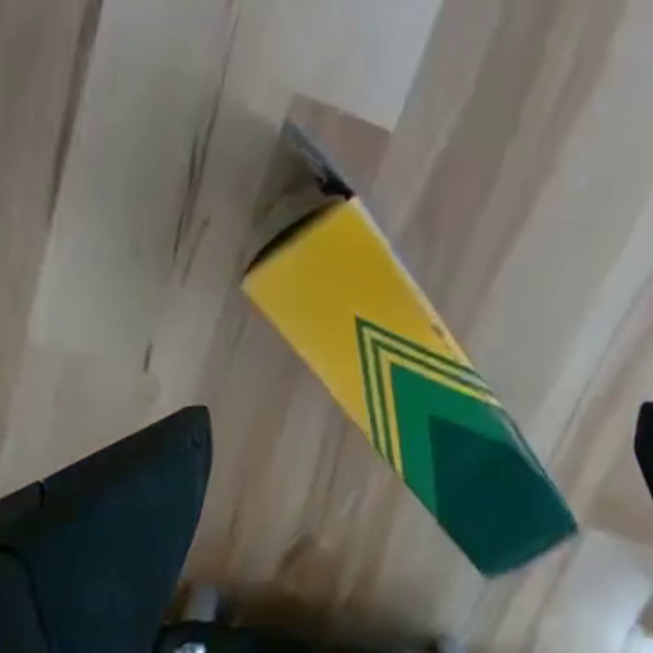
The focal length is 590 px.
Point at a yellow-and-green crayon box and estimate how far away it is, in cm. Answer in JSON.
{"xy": [332, 287], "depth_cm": 11.9}
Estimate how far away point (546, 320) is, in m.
0.22
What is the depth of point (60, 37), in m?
0.17
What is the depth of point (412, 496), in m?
0.24
